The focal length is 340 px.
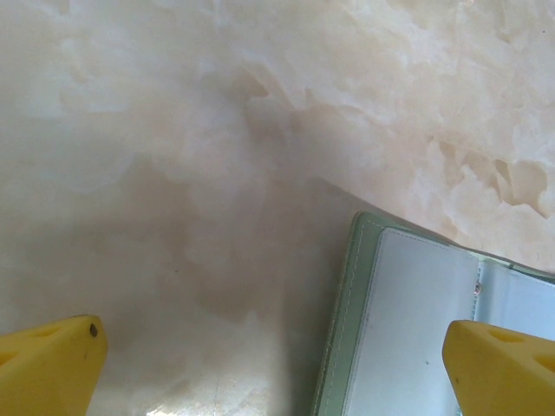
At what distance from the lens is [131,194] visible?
110 mm

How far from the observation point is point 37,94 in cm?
10.2

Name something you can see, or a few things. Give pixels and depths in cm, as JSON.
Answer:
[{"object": "grey-green folding card holder", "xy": [408, 329], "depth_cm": 13.1}]

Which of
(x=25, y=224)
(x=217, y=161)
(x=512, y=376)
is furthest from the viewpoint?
(x=217, y=161)

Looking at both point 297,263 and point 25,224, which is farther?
point 297,263

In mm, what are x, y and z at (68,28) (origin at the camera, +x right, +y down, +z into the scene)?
(-64, -58, 106)

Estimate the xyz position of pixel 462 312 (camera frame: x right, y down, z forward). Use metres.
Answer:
(0.081, 0.043, 0.144)

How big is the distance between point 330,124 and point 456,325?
0.085m

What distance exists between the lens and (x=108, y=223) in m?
0.107

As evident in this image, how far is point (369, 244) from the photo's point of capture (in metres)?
0.127

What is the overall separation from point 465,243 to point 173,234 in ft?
0.431

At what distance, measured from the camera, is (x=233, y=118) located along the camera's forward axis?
0.405ft

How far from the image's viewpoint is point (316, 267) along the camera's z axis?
131 millimetres

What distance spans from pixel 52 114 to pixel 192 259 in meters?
0.062

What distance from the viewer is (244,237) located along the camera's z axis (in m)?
0.122

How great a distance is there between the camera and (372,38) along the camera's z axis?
0.147 m

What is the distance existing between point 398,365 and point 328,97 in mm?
108

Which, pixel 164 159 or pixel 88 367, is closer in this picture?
pixel 88 367
